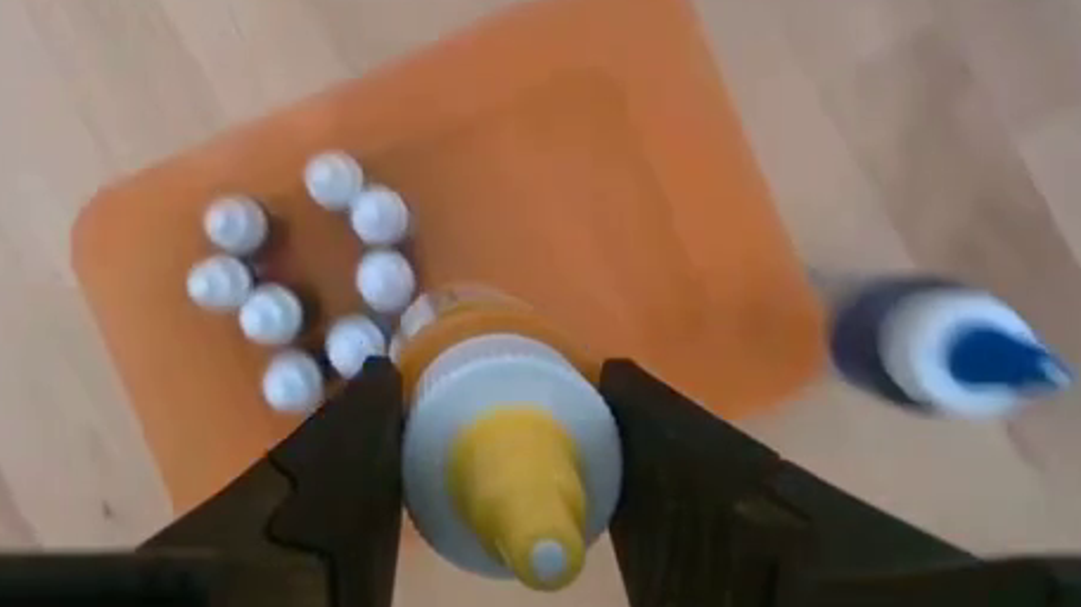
- Pushed sideways the long way to the frame's border, which border does the blue-capped bottle at (937, 347) hit, right or left?
[a] right
[b] left
- b
- To widen the gap between the small yellow-tipped bottle at (510, 444) and the blue-capped bottle at (937, 347) by nudging only the blue-capped bottle at (937, 347), which side of the blue-capped bottle at (937, 347) do you touch, left or right, in the camera's view?
[a] left
[b] right
- a
- Suppose someone insists the blue-capped bottle at (937, 347) is not farther from the camera than the small yellow-tipped bottle at (510, 444). Are they right or wrong?
[a] right
[b] wrong
- b
